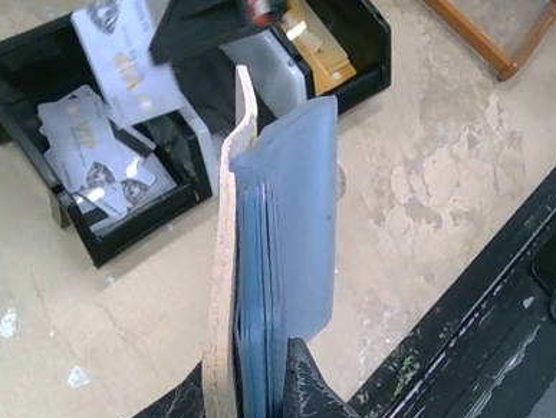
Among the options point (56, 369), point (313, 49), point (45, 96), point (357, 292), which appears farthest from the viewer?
point (313, 49)

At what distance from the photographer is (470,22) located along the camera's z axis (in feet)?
2.298

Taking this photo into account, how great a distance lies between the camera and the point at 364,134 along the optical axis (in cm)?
61.7

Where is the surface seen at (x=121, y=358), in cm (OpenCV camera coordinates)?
(-13.1, 12.5, 46.3)

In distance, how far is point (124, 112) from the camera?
419 mm

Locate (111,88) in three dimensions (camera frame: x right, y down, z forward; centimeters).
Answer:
(-12.0, -8.6, 41.4)

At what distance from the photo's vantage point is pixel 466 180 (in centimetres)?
64.1

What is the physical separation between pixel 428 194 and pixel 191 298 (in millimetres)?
288

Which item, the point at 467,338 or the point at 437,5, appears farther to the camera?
the point at 437,5

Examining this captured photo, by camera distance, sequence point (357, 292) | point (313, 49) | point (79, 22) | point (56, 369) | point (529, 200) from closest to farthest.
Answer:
point (79, 22)
point (56, 369)
point (357, 292)
point (313, 49)
point (529, 200)

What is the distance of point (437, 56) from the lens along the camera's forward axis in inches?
27.19

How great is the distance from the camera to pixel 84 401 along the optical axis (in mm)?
442

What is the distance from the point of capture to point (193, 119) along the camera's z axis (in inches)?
18.45

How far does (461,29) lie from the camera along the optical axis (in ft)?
2.309

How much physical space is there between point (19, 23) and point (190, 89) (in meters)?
0.167

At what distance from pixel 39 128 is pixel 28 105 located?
0.074 feet

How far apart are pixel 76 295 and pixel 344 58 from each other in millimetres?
372

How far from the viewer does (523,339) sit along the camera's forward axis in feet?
1.919

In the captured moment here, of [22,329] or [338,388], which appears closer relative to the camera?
[22,329]

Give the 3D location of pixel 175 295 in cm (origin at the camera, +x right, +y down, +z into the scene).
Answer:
(-9.0, 7.7, 49.4)

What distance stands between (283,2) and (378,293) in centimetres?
30.0

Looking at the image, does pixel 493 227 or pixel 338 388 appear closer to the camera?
pixel 338 388

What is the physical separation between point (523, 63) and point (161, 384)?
0.567 metres
